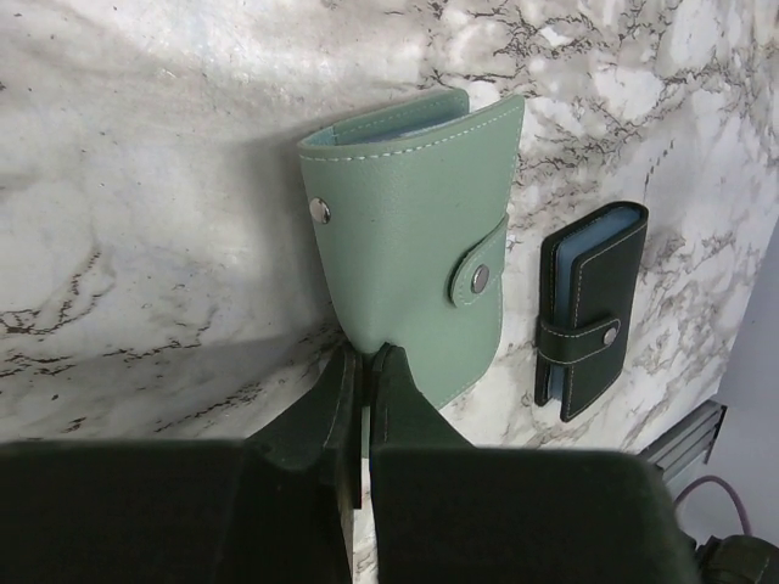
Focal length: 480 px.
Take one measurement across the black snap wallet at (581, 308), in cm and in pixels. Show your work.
True size ~ 11.5 cm
Endpoints: (563, 420), (598, 210)
Size in the image = sqrt((598 - 563)**2 + (420 - 210)**2) = 213 px
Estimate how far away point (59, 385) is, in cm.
11.0
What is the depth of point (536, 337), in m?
0.252
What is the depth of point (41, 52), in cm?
9.1
